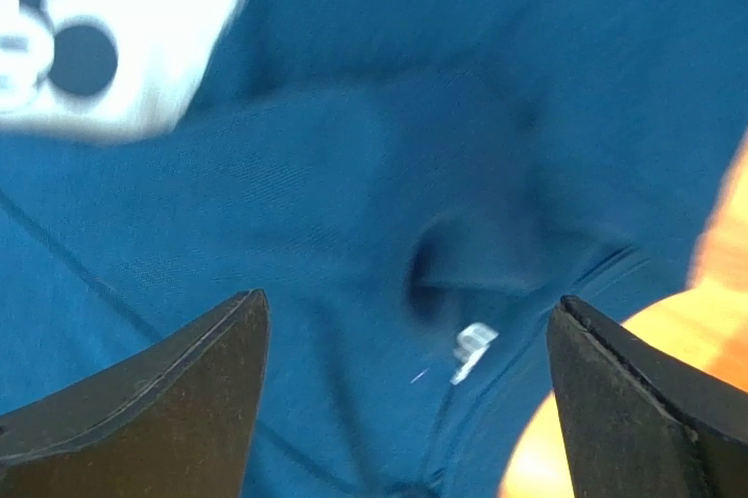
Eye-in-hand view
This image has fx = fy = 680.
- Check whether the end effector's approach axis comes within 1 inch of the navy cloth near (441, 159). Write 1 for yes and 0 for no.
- 0
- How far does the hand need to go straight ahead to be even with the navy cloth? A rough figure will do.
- 4 inches
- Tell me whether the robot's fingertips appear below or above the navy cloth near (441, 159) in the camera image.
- below
